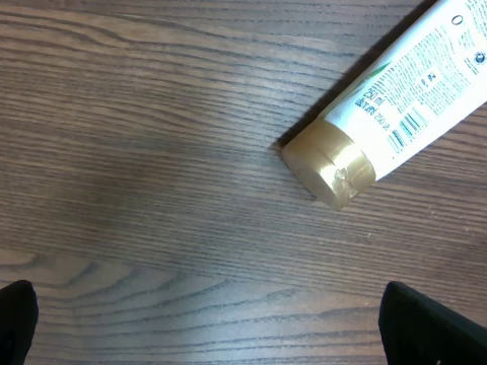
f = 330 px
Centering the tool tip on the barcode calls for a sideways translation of 0.11 m to the right.
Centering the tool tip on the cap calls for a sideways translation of 0.07 m to the right.
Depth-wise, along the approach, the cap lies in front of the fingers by 0.09 m.
